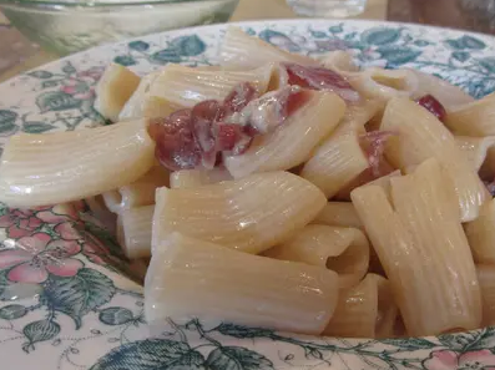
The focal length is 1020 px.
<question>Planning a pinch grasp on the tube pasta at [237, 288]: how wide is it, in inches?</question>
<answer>The physical width of the tube pasta at [237, 288] comes out to 0.7 inches.</answer>
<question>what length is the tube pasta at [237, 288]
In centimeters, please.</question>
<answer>Taking its longest dimension, the tube pasta at [237, 288] measures about 4.9 centimeters.</answer>
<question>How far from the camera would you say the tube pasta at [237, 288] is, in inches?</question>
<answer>The tube pasta at [237, 288] lies at roughly 10.3 inches from the camera.</answer>
